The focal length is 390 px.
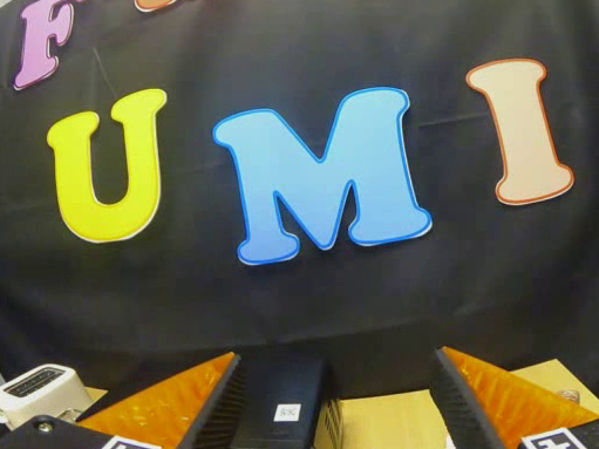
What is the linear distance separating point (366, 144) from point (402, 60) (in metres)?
0.182

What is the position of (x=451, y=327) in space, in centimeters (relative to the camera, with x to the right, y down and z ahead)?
(26.0, 20.7, 59.1)

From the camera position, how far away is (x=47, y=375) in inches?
23.50

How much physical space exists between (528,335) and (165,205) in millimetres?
716

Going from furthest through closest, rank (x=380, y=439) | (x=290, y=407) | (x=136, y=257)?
(x=136, y=257), (x=380, y=439), (x=290, y=407)

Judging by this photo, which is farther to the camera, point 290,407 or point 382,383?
point 382,383

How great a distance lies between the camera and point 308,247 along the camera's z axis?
611mm

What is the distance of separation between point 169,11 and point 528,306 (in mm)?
935

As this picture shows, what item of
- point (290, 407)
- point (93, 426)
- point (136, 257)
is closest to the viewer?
point (93, 426)

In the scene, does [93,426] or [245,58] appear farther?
[245,58]

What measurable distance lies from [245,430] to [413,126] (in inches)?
21.75

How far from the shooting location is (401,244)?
58.8 cm

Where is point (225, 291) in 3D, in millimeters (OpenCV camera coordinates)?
(-130, 134, 643)

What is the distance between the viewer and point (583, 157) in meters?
0.514

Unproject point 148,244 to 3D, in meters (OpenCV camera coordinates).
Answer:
(-0.280, 0.045, 0.655)

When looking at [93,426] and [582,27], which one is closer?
[93,426]

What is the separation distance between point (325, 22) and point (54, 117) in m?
0.607

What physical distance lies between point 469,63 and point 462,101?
82 mm

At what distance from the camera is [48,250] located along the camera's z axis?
69.1 centimetres

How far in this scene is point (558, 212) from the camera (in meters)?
0.533

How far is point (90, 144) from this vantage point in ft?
2.143

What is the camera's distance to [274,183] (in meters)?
0.605

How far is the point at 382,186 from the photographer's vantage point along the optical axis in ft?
1.895
